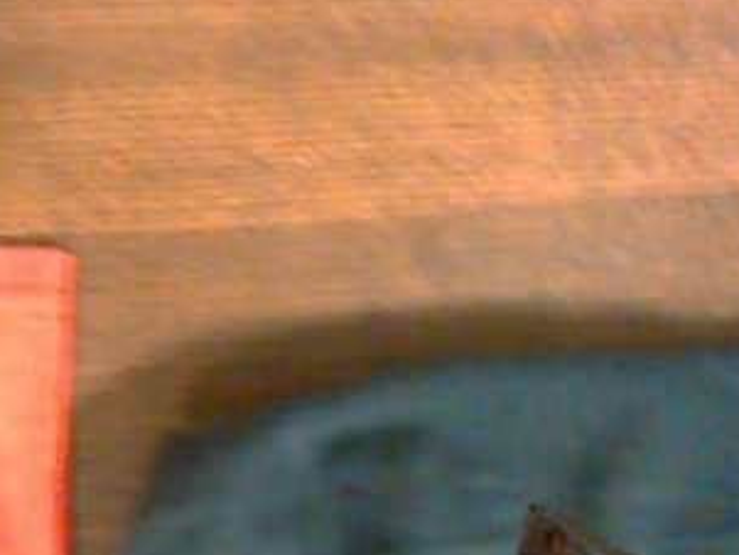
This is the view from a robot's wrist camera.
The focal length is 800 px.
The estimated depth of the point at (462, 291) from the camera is 7.9 inches.
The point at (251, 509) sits 7.0 inches from the camera.
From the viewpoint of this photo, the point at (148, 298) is 7.3 inches away.
